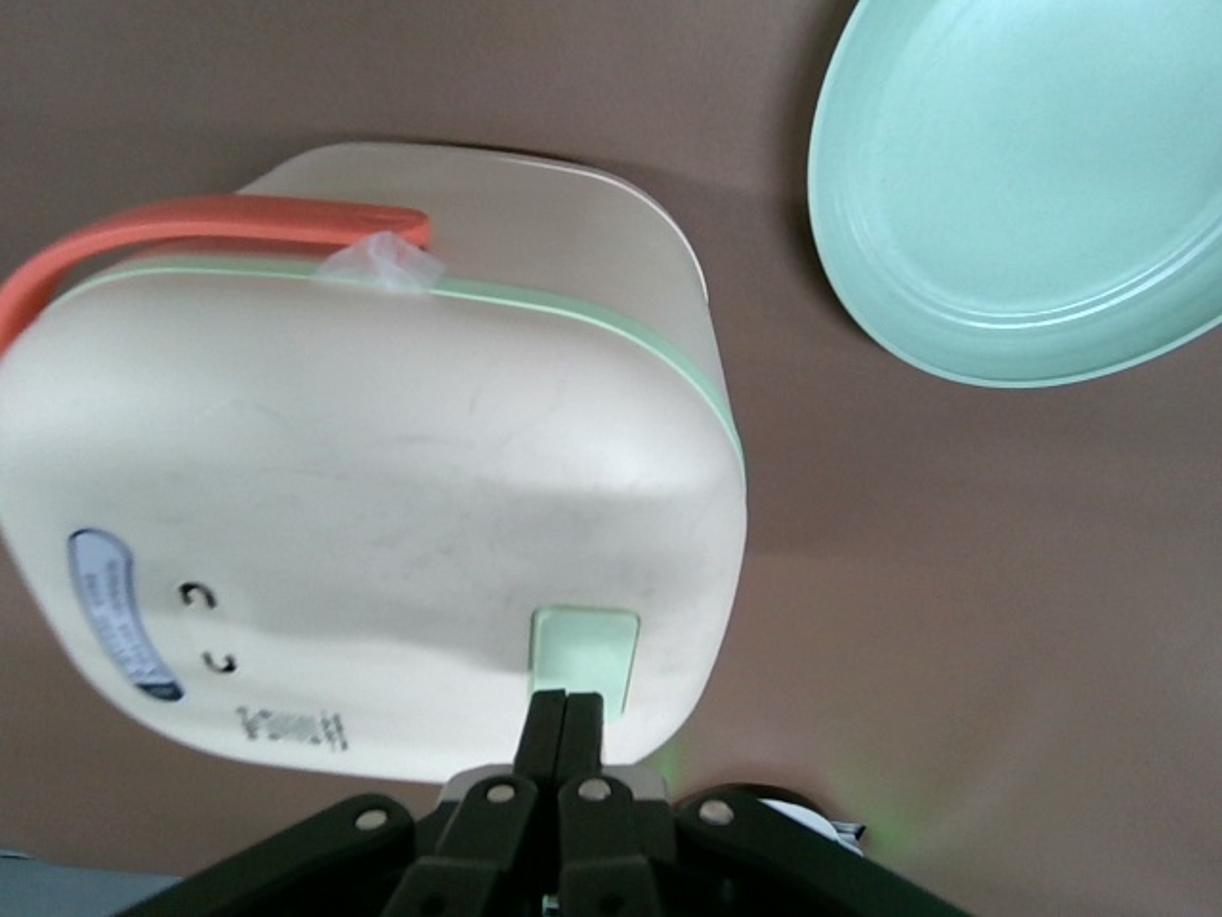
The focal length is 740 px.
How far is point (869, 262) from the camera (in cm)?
29.7
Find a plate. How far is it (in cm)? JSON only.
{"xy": [1016, 172], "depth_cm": 27.9}
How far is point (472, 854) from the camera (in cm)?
9.2
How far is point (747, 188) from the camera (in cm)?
29.2
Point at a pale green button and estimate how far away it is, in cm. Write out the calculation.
Location: (583, 648)
Opposite edges: (530, 648), (630, 667)
Apparent size = √((630 - 530)² + (667 - 648)²) = 102 px
Real size ≈ 2.6 cm
Distance from the camera = focal length · real size / apparent size = 740 · 2.6 / 102 = 18.9 cm
